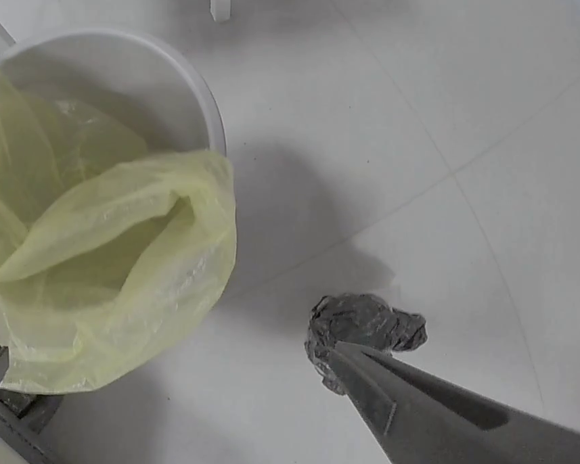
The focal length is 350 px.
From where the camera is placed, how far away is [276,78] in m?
0.491

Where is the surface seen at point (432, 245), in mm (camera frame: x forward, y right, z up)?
(509, 201, -21)

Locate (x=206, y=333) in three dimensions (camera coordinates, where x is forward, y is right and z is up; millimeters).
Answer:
(433, -99, -130)

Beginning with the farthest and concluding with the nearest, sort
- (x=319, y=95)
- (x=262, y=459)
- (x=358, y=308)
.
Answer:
1. (x=319, y=95)
2. (x=262, y=459)
3. (x=358, y=308)

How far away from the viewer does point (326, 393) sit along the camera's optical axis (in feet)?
1.497

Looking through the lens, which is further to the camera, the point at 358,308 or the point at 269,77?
the point at 269,77

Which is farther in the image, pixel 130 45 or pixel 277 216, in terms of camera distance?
pixel 277 216

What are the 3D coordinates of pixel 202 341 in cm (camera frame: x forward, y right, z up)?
(43.1, -10.3, -13.9)

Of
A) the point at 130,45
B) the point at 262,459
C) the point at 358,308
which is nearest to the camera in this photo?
the point at 130,45

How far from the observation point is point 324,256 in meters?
0.475

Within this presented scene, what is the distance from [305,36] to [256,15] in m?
0.086

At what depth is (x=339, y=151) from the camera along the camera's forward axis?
0.496 metres

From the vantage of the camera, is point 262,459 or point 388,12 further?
point 388,12

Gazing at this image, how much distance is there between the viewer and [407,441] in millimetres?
78

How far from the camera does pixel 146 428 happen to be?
405 millimetres

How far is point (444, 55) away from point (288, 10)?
272mm

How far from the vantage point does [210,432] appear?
42.1 cm

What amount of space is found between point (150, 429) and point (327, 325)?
0.267 meters

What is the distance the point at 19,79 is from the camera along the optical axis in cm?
20.6

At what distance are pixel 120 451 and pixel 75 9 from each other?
69.4cm

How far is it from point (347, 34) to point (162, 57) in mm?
405

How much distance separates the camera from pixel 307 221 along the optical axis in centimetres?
47.5

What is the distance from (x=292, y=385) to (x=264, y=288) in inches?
5.12
